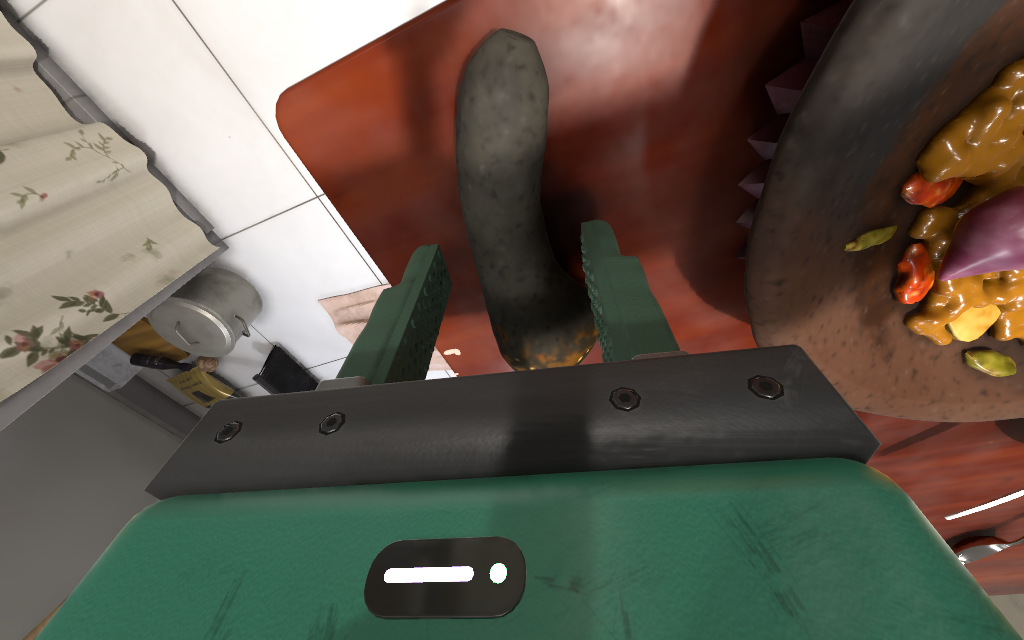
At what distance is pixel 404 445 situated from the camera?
0.196 feet

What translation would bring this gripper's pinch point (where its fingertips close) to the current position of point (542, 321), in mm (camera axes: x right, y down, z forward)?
(13, 27, 7)

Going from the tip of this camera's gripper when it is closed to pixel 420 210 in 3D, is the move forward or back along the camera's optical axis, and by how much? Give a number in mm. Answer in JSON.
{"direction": "forward", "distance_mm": 25}

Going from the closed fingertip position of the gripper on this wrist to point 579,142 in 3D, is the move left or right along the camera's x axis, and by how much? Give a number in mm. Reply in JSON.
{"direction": "right", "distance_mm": 28}

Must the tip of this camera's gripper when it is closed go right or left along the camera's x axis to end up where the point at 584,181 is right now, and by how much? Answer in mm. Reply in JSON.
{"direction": "right", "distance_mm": 32}

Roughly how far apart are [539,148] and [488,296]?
0.209ft

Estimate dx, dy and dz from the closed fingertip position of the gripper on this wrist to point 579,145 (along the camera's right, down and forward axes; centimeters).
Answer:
(2.8, -4.7, 0.5)

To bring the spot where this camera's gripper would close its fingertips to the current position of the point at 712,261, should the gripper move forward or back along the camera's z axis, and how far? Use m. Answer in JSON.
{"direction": "forward", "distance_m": 0.038}

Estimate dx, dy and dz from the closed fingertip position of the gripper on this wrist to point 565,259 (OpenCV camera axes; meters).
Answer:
(0.027, -0.005, 0.040)

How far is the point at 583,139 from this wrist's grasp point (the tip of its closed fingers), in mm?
57

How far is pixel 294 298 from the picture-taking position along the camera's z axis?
3.790 ft

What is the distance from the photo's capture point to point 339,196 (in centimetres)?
17.2

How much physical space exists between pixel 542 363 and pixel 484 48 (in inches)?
4.54

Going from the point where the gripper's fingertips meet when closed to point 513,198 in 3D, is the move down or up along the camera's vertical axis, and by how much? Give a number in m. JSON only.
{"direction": "up", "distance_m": 0.019}

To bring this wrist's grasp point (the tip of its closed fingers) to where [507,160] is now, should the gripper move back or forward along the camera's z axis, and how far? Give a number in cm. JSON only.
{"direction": "back", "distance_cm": 2.2}

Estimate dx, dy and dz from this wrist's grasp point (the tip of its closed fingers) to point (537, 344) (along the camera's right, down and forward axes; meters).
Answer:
(0.011, 0.037, 0.009)

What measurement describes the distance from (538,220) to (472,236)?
0.03 metres

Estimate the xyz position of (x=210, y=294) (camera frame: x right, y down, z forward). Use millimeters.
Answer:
(-814, -69, 1010)

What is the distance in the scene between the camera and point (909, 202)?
122 mm

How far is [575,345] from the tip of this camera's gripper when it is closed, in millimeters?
47
